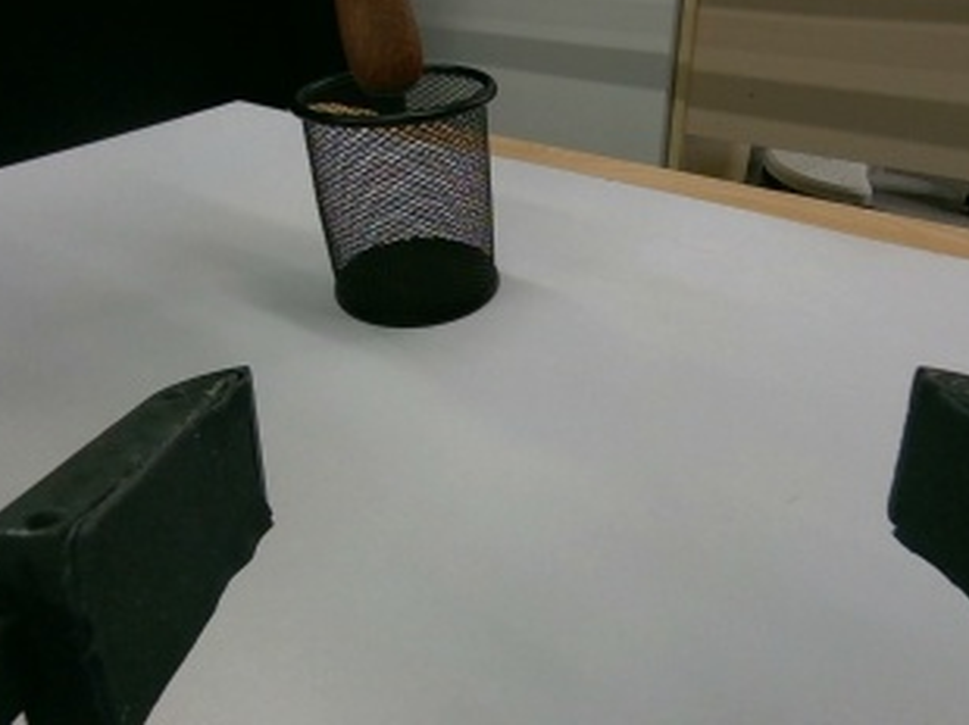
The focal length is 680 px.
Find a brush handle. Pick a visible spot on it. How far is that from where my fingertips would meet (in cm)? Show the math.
Where the fingertips would meet: pixel (568, 388), depth ≈ 11.2 cm
Brush handle: pixel (376, 29), depth ≈ 29.5 cm
Forward = object depth - fingertip depth = 29.5 - 11.2 = 18.3 cm
Right of the fingertips ≈ -6.9 cm
Down from the fingertips ≈ -14.6 cm
Straight-line distance = √(forward² + right² + down²) = √(18.3² + (-6.9)² + (-14.6)²) = 24.4 cm
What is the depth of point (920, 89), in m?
1.209
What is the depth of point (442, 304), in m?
0.317
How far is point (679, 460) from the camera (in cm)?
24.1
